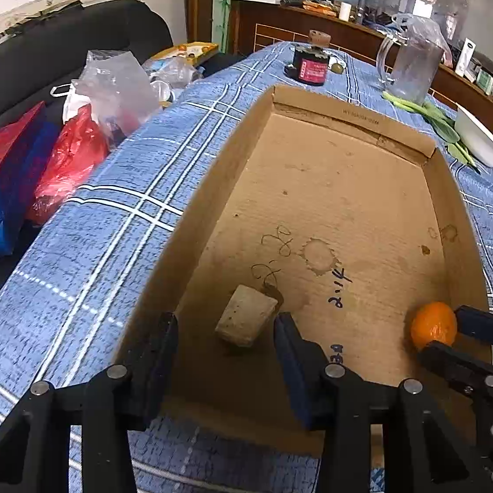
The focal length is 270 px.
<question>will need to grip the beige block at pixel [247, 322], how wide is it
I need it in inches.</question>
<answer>~0.8in.</answer>
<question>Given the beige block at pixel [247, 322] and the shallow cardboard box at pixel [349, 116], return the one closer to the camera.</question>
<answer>The beige block.</answer>
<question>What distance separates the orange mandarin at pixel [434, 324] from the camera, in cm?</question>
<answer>~12.1cm.</answer>
